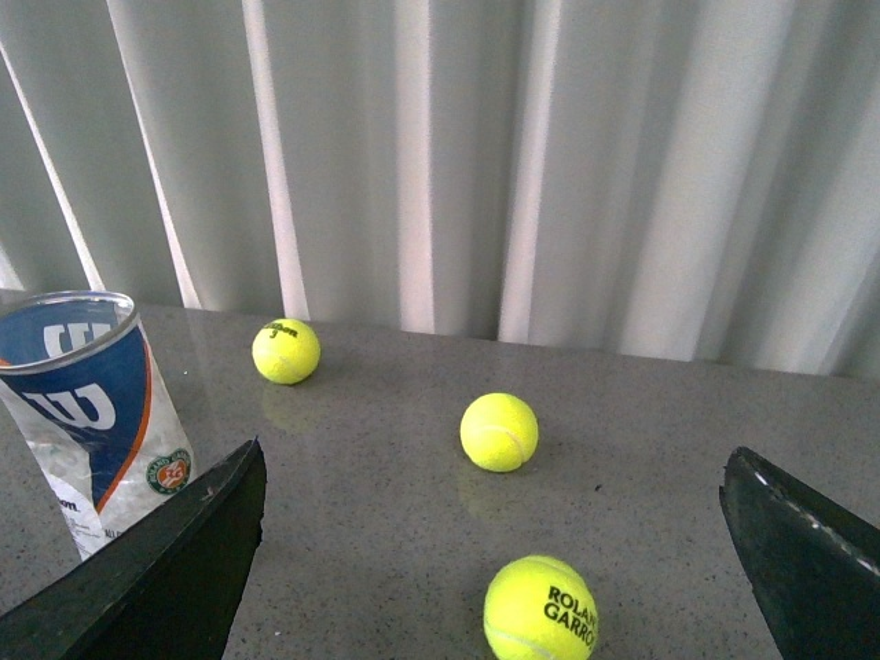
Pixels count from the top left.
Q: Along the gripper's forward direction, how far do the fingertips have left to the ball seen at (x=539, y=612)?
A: about 10.7 centimetres
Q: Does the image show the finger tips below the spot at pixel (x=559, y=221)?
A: yes
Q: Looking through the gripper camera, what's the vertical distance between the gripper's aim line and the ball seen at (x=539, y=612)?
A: 21.1 centimetres down
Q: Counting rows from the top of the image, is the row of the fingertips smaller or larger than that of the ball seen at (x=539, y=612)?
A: smaller
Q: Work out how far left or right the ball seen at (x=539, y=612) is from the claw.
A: 4.6 centimetres right
